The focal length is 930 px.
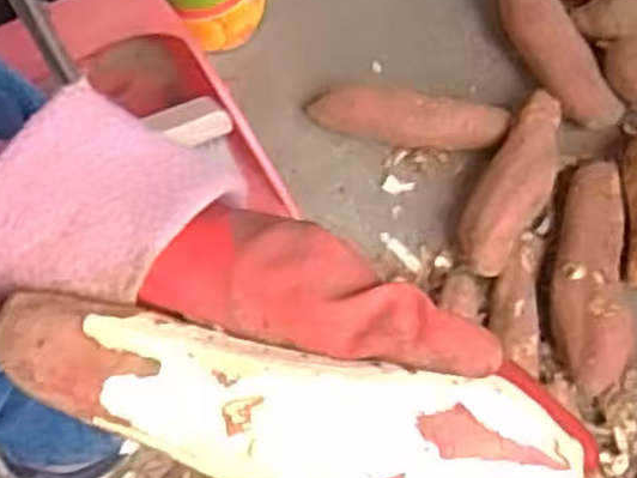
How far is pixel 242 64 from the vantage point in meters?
0.899

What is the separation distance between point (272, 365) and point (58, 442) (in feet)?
1.278

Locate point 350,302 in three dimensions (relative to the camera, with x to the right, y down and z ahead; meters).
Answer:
(0.010, 0.020, 0.290)

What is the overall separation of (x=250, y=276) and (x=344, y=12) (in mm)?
648

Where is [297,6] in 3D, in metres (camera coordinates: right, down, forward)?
(-0.020, -0.226, 0.900)

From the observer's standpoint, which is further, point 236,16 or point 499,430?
point 236,16

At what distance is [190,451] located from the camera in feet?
0.916

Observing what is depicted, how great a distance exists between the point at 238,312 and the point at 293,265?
0.075 ft

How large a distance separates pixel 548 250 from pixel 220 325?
560mm

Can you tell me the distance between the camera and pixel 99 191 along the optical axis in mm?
302

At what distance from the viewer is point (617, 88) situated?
32.03 inches

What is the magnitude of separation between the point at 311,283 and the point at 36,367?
86 millimetres

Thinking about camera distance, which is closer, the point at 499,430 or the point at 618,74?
the point at 499,430

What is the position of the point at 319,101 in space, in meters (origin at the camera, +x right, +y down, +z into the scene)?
(0.001, -0.125, 0.840)

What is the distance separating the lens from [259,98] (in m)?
0.896

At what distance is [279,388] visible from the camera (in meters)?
0.278

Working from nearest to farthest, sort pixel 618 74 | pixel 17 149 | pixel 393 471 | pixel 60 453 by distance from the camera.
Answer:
pixel 393 471, pixel 17 149, pixel 60 453, pixel 618 74

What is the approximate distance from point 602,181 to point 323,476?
576mm

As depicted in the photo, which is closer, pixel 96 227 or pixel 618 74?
pixel 96 227

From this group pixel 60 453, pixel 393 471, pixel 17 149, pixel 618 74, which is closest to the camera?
pixel 393 471

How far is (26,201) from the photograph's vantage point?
299mm

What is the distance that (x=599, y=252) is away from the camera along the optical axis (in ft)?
2.538

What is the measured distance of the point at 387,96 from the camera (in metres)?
0.821
